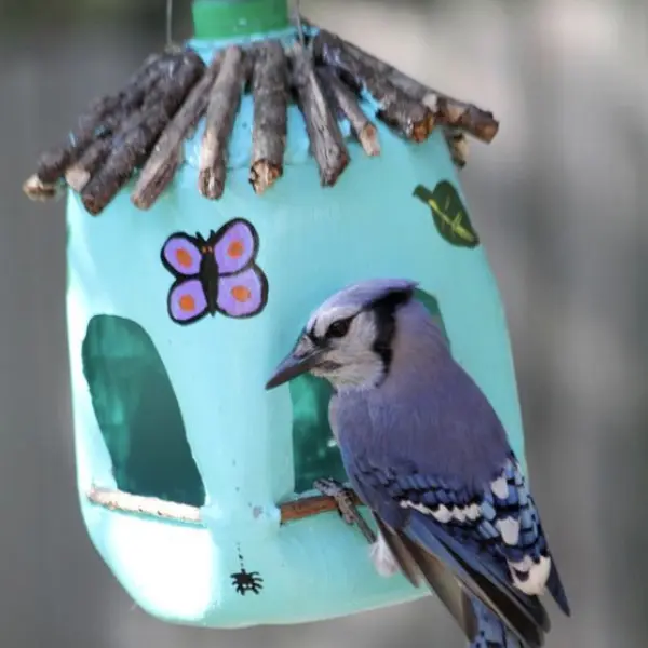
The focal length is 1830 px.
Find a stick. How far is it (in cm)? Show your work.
Pixel: (434, 99)
Opposite edges: (326, 32), (495, 134)
Apparent size = sqrt((495 - 326)^2 + (134 - 32)^2) = 197 px
True size ≈ 7.5 cm
Distance = focal length * true size / apparent size = 1830 * 7.5 / 197 = 69.7 cm
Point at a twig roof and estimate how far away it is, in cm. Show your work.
Pixel: (217, 98)
Opposite edges: (39, 160), (486, 111)
Apparent size = sqrt((486 - 39)^2 + (160 - 111)^2) = 450 px
True size ≈ 16.9 cm
Distance = focal length * true size / apparent size = 1830 * 16.9 / 450 = 68.7 cm
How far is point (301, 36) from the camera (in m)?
0.710
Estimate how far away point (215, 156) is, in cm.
65.8
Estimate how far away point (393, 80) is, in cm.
70.2
